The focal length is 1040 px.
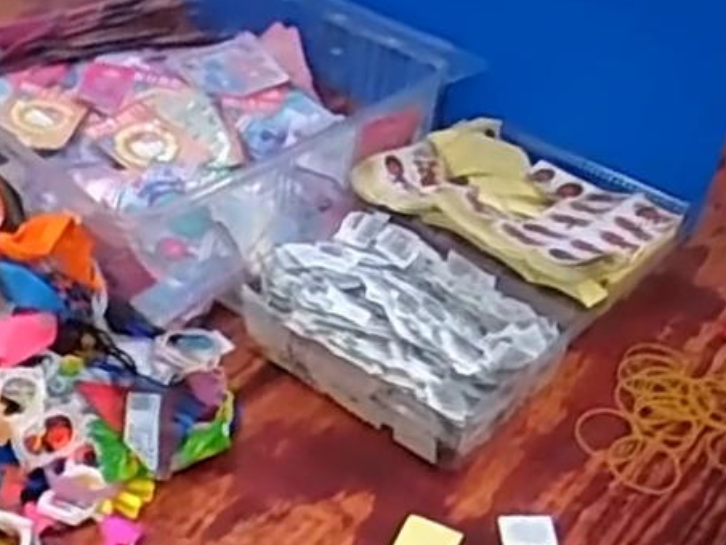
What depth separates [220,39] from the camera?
3.131 ft

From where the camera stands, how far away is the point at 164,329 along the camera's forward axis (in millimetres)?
714

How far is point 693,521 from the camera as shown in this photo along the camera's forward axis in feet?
2.042

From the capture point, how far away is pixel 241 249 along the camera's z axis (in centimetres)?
76.2

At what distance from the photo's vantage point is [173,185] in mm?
786

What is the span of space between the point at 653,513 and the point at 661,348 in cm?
15.5

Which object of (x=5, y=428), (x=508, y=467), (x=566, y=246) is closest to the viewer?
(x=5, y=428)

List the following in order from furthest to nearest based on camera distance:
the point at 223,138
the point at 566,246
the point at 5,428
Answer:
the point at 223,138 > the point at 566,246 > the point at 5,428

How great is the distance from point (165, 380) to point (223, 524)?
12.1cm

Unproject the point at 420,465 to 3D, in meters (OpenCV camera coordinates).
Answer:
(0.036, 0.121, 0.649)

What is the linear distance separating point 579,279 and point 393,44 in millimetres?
318

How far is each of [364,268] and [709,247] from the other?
31.3 centimetres

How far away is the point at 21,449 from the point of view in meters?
0.602

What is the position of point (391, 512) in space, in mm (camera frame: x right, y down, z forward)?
(17, 143, 617)

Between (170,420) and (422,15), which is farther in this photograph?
(422,15)

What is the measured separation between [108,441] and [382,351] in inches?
6.80

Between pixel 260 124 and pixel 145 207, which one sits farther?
pixel 260 124

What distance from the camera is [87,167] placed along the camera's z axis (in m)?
0.804

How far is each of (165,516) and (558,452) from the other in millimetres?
250

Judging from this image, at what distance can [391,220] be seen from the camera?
75.9 cm

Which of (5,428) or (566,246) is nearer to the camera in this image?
(5,428)

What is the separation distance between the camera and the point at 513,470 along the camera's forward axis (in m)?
0.649

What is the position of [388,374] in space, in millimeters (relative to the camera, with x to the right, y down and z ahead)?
(15, 61, 623)
